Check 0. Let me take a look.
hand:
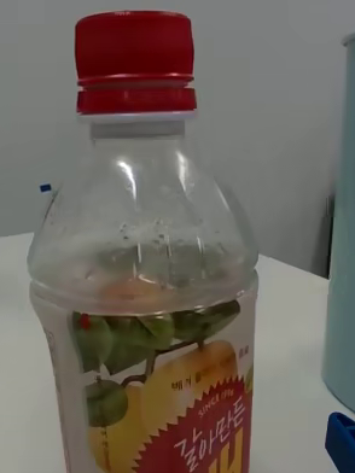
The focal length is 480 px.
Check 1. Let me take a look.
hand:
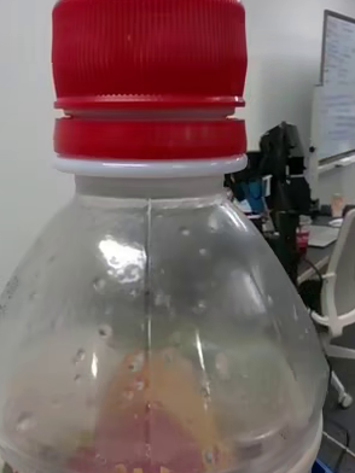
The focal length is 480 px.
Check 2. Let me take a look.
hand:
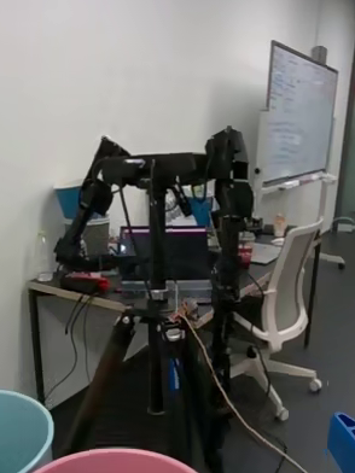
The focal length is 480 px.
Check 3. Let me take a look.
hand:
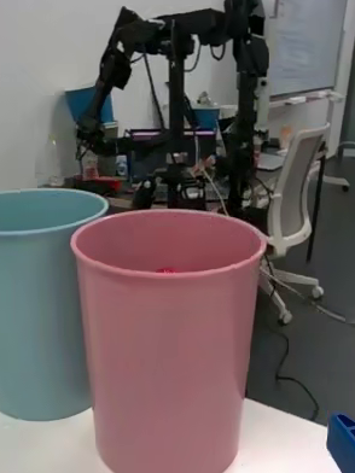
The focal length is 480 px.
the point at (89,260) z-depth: 358 millimeters
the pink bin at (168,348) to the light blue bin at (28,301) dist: 165 millimeters
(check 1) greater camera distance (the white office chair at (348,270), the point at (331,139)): the point at (331,139)
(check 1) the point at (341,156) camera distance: 3634 millimeters
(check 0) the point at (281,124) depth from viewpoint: 1656 millimeters
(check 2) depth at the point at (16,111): 1815 millimeters
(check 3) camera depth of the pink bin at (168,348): 355 millimeters
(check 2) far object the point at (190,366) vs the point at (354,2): the point at (354,2)
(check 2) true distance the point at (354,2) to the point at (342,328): 4290 millimeters
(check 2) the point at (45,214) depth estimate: 2000 millimeters
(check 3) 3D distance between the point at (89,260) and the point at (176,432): 165 millimeters
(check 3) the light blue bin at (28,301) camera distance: 445 millimeters
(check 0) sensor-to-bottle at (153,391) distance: 118 millimeters
